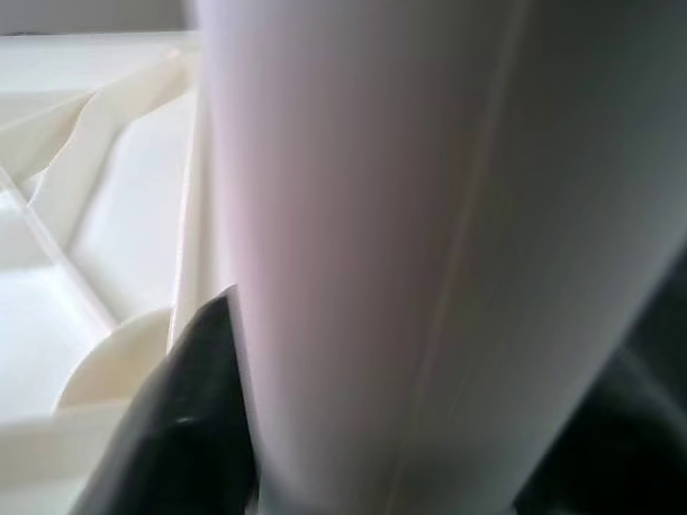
How far does the spot at x=263, y=486 lie from the point of view of this shot? Roughly is fine. Reply in plain English.
From the viewpoint of this photo, the spot at x=263, y=486 is 0.06 meters away.

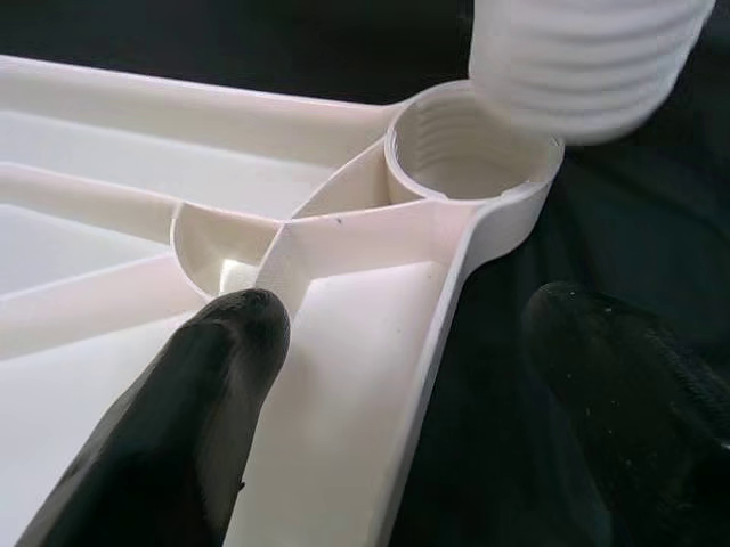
How far does the spot at x=619, y=407 lie from the point of view of this shot? Roughly is fine. Reply in plain English.
From the viewpoint of this photo, the spot at x=619, y=407 is 0.07 meters away.

